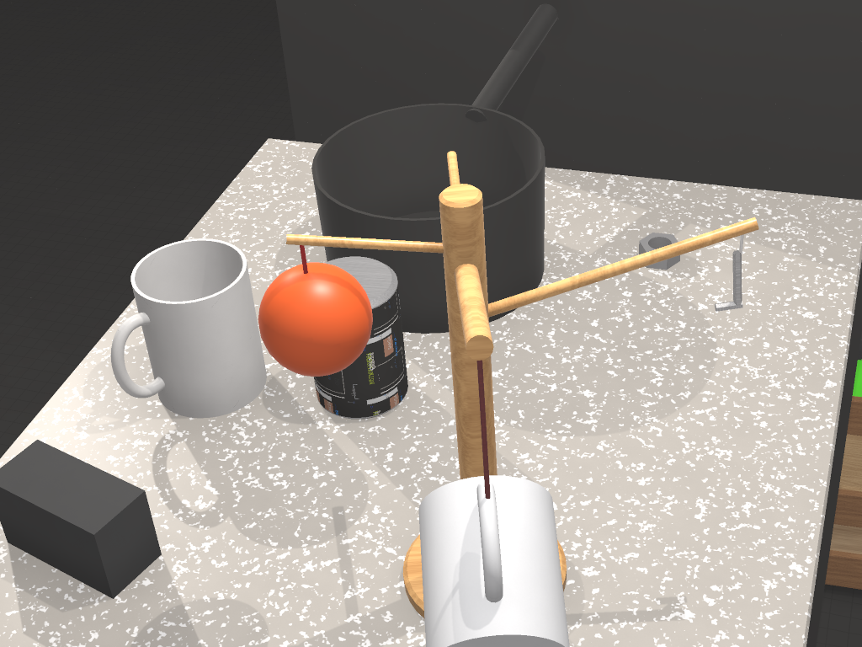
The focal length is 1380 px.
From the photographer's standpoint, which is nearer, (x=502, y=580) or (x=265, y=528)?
(x=502, y=580)

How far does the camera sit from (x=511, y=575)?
767mm

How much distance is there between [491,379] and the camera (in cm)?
83.6

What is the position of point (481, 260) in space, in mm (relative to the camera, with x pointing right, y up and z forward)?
(28, 35, 780)

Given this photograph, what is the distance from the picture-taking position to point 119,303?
2843 mm

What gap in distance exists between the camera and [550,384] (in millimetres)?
1106

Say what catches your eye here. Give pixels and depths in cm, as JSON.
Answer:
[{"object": "hex key", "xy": [736, 286], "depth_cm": 80.8}]

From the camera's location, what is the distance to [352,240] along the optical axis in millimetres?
775

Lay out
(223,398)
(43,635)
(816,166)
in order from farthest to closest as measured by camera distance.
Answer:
(816,166) > (223,398) > (43,635)

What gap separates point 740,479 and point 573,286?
11.12 inches

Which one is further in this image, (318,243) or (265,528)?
(265,528)

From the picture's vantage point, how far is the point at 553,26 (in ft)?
4.546

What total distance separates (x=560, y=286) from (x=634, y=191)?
557mm

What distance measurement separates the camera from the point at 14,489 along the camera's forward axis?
3.134ft

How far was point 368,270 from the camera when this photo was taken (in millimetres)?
1059

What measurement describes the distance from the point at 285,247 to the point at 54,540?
0.426 m

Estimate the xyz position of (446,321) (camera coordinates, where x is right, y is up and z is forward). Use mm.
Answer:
(13, 2, 1164)

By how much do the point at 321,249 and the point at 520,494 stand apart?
0.540m
